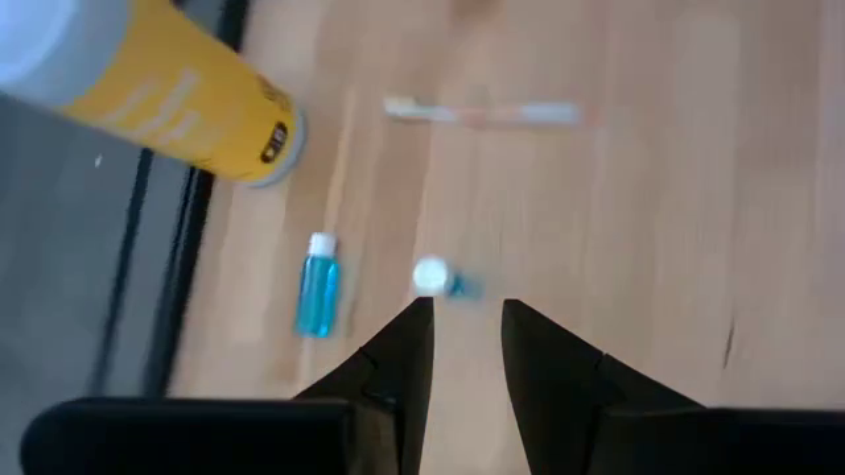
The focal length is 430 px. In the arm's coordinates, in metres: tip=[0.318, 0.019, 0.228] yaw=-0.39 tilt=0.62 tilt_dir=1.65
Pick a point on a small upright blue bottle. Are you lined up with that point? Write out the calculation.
Small upright blue bottle: pixel (432, 276)
Where the gripper would land if lowered vertically: (536, 323)
Gap right in the picture ≈ -0.056 m
Gap up in the picture ≈ 0.029 m
Picture right, in the arm's axes = (cos(yaw), sin(yaw)) = (cos(-0.39), sin(-0.39)) = (0.925, -0.380)
Picture up, in the arm's axes = (-sin(yaw), cos(yaw)) = (0.380, 0.925)
Move = gap right × picture right + gap up × picture up = -0.056 × (0.925, -0.380) + 0.029 × (0.380, 0.925) = (-0.041, 0.048) m
New position = tip + move = (0.318, 0.019) + (-0.041, 0.048) = (0.277, 0.067) m
Distance to move = √((-0.041)² + 0.048²) = 0.063 m
Lined up (within 0.02 m)? 0.063 ≥ 0.02, so no
